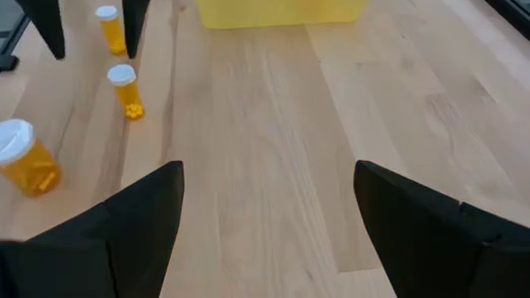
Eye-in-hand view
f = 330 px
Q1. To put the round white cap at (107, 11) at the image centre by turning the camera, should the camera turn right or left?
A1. left

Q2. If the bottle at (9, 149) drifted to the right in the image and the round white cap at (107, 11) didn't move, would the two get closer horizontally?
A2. yes

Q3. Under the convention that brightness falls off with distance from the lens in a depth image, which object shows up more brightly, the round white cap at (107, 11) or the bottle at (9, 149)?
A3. the bottle

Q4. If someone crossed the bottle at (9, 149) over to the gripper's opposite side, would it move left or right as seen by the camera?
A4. right

